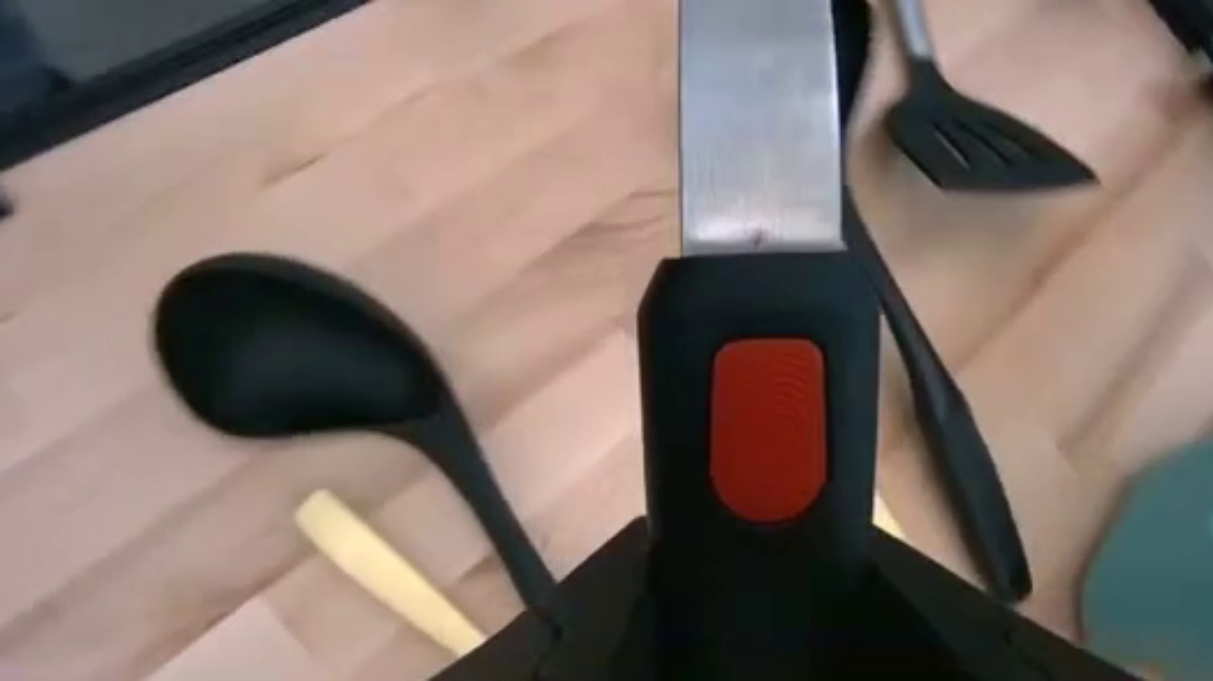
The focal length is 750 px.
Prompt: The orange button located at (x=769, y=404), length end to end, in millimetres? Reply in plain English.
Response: Along its longest axis, the orange button located at (x=769, y=404) measures 20 millimetres.

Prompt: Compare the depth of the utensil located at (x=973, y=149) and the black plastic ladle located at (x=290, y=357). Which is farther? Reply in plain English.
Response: Seen from the camera, of the utensil located at (x=973, y=149) and the black plastic ladle located at (x=290, y=357) the further one is the utensil.

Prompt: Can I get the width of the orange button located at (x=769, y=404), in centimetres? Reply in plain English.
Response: The width of the orange button located at (x=769, y=404) is 1.2 centimetres.

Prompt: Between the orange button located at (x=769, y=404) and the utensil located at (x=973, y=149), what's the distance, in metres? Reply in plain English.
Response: Measured in 3D, the distance from the orange button located at (x=769, y=404) to the utensil located at (x=973, y=149) is 0.401 metres.

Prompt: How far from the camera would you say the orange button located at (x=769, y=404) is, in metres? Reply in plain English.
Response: Measured from the camera, the orange button located at (x=769, y=404) is 0.079 metres away.

